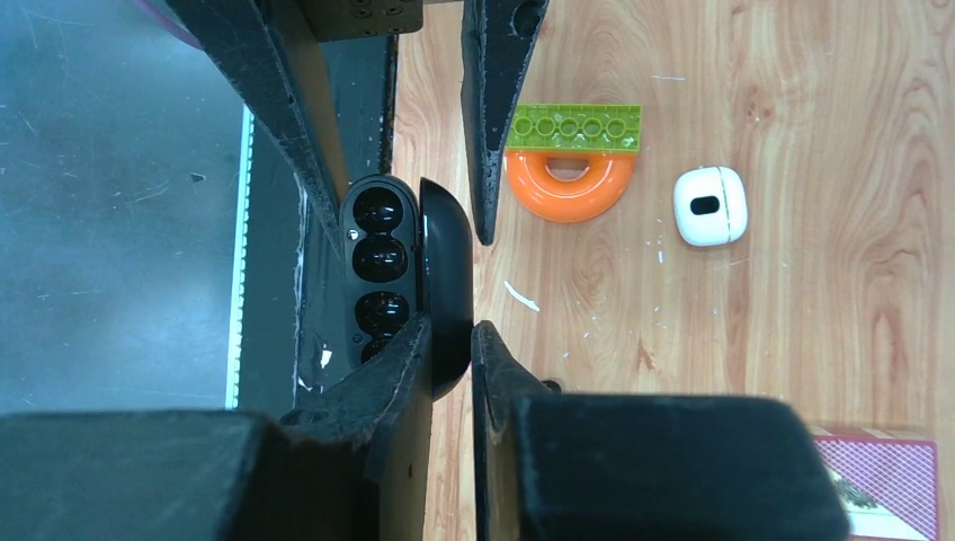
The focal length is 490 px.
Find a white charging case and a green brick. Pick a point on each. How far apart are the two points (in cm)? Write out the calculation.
White charging case: pixel (711, 213), depth ≈ 32.7 cm
Green brick: pixel (552, 126), depth ≈ 34.5 cm
Offset across the image ≈ 12.3 cm
Depth offset = 34.5 - 32.7 = 1.8 cm
Distance = √(offset across the image² + depth offset²) = √(12.3² + 1.8²) = 12.4 cm
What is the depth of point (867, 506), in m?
0.308
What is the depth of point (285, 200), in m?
0.410
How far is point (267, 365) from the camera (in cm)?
41.1
